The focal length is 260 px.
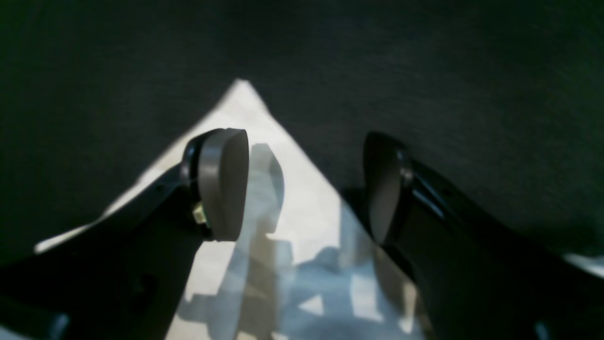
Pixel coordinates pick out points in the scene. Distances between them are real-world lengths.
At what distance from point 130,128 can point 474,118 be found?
0.623 feet

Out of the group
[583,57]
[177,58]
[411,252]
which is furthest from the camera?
[177,58]

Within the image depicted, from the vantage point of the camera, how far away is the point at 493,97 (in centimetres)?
11.9

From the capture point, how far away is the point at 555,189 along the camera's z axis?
114mm

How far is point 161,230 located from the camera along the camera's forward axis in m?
0.069

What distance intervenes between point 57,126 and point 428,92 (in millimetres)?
228

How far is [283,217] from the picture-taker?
0.136 meters

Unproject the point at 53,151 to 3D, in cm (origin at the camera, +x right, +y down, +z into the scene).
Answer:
(-16.6, -1.3, 17.0)

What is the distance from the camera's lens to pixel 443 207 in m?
0.066

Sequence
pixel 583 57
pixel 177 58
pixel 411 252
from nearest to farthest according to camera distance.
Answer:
pixel 411 252 < pixel 583 57 < pixel 177 58

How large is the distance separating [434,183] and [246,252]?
4.03 inches

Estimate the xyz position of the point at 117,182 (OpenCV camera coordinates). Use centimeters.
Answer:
(-11.4, 0.8, 15.8)

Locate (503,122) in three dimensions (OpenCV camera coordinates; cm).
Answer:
(9.3, -2.2, 11.9)

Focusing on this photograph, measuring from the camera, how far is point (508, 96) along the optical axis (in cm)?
11.8

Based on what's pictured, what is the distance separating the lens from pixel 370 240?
0.126 m

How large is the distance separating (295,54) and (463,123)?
9.1 cm

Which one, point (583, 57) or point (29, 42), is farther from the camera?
point (29, 42)

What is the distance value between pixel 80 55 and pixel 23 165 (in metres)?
0.086

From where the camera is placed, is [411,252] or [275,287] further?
[275,287]

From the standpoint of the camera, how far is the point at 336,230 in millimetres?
130

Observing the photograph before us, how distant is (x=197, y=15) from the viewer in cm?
15.0

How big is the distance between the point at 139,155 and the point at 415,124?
0.517 ft
